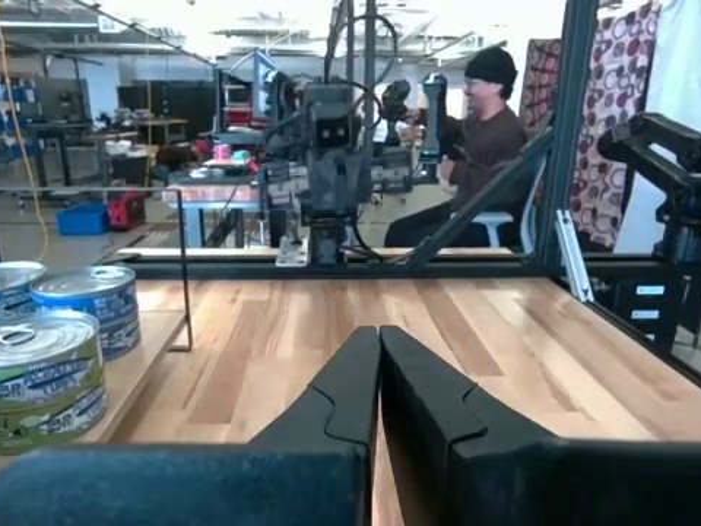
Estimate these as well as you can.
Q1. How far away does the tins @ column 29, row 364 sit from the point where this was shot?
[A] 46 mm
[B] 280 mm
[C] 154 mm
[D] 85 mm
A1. B

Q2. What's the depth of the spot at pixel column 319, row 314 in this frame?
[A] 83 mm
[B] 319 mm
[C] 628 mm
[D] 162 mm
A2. C

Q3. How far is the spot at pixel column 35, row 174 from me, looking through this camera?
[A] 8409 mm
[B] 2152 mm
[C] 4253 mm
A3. C

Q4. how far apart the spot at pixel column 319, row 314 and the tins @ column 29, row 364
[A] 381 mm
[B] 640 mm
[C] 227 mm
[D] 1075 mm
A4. A

